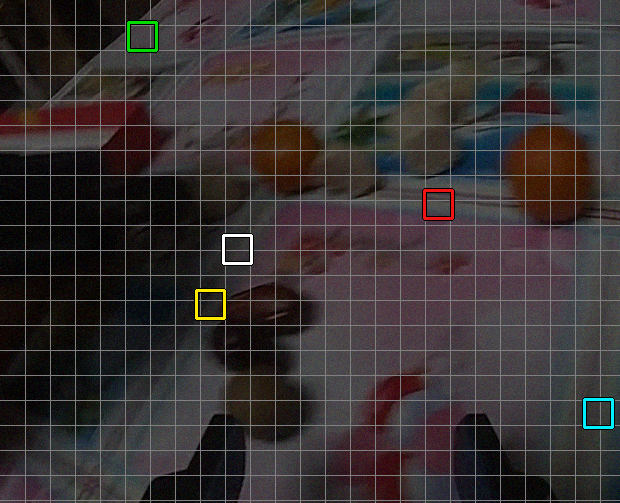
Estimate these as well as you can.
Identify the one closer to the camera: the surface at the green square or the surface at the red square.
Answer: The surface at the red square
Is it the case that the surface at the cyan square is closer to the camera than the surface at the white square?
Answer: Yes
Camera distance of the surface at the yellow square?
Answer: Around 20.7 centimeters
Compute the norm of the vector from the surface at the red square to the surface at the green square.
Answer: Around 39.1 centimeters
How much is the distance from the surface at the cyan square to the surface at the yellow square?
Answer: Around 14.3 centimeters
